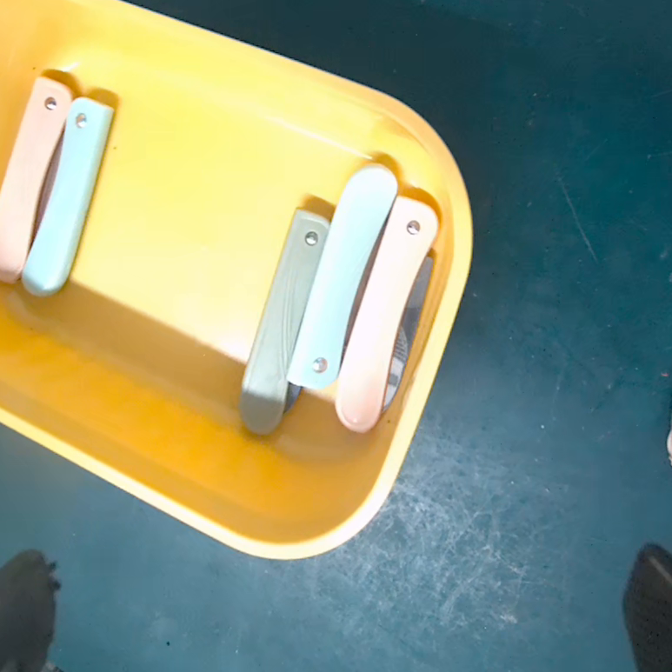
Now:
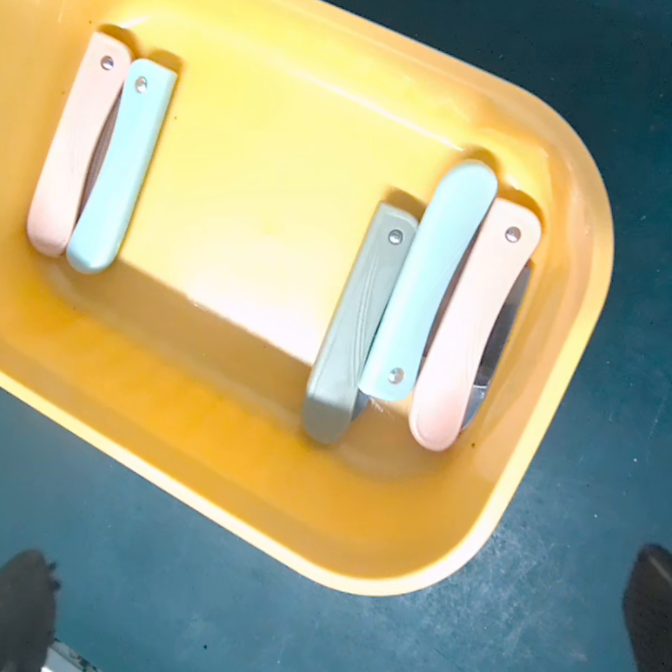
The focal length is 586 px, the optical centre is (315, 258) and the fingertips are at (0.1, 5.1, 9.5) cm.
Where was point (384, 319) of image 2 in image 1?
[306, 314]
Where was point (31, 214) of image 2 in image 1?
out of view
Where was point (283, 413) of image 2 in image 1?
[224, 410]
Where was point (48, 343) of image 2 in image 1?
[7, 361]
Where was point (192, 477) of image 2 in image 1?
[146, 475]
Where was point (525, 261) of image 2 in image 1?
[426, 250]
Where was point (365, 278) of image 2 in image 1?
[287, 278]
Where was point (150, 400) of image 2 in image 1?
[103, 407]
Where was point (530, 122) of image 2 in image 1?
[408, 127]
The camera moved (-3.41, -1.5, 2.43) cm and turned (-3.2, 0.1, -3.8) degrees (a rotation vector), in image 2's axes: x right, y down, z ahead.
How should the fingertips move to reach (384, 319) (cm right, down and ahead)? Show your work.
In image 1: (306, 314)
Lens distortion: small
Corrected for the turn = (306, 314) rotated by (3.2, -0.1, 3.8) degrees = (302, 280)
Shift in x = 302 − 384 = -82 px
Pixels from centre = 302 − 315 = -13 px
Depth = (focal length × move right − pixels from centre × move ahead) / shift = (586 × (-3.41) − (-13) × 2.43) / (-82) = (-1998.26 − (-31.59)) / (-82) = -1966.67 / (-82) = 24.0 cm
Right of the camera ≈ 2.9 cm
Down from the camera ≈ 2.3 cm
From the fingertips = (right, down, depth) − fingertips = (2.9, 2.3, 24.0) − (0.1, 5.1, 9.5) = (2.8, -2.8, 14.5) cm
Between the fingers? no
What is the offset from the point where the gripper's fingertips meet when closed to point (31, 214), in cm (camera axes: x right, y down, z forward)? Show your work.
In image 1: out of view, so can't triangulate
Depth ≈ 27.6 cm
Right of the camera ≈ -13.4 cm
Down from the camera ≈ -1.9 cm
From the fingertips = (right, down, depth) − fingertips = (-13.4, -1.9, 27.6) − (0.1, 5.1, 9.5) = (-13.5, -7.0, 18.1) cm
Between the fingers? no
